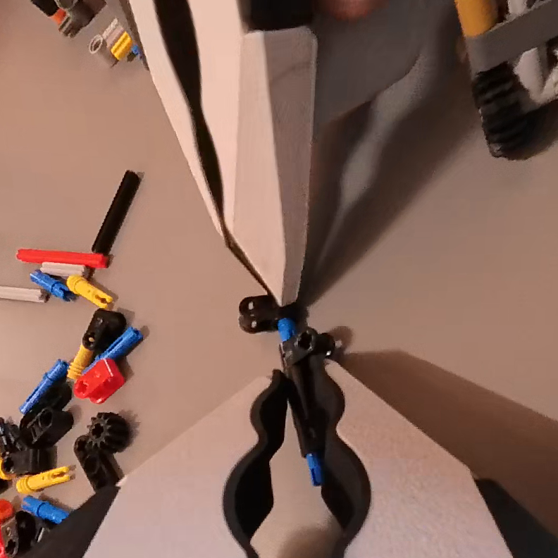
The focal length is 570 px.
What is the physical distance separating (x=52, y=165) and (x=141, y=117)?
0.05m

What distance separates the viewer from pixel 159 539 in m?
0.08

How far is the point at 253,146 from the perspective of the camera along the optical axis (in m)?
0.13

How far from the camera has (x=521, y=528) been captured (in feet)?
0.25

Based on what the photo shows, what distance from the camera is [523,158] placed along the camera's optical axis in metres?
0.15

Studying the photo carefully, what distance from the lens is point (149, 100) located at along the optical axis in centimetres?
23.6

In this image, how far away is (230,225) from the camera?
14.7 centimetres

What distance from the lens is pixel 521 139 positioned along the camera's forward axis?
0.15 m

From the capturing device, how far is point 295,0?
12.0cm

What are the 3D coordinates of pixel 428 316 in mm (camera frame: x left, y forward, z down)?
(-38, 144, 11)

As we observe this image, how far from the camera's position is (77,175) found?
0.24 meters

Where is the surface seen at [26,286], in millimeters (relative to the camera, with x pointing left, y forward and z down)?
(98, 231, 6)

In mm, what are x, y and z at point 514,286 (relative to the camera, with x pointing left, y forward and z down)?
(-56, 137, 3)
